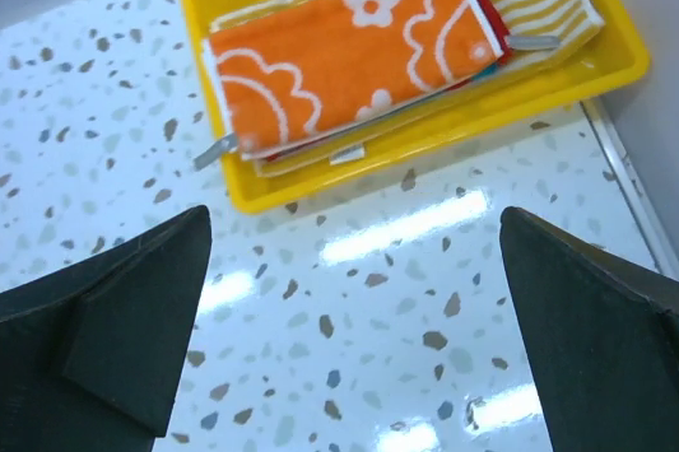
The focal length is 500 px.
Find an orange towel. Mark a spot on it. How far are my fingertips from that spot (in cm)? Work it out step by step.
Where the fingertips would meet: pixel (354, 219), depth: about 14.9 cm
Orange towel: pixel (305, 71), depth: about 45.1 cm
Forward = object depth - fingertip depth = 45.1 - 14.9 = 30.2 cm
Right of the fingertips: about -4.7 cm
Down from the fingertips: about -9.6 cm
Straight-line distance = sqrt(forward^2 + right^2 + down^2) = sqrt(30.2^2 + (-4.7)^2 + (-9.6)^2) = 32.0 cm
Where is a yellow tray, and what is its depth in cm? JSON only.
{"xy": [613, 59], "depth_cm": 43.9}
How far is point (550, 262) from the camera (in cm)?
11.1
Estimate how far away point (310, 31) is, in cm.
46.0
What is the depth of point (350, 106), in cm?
43.8
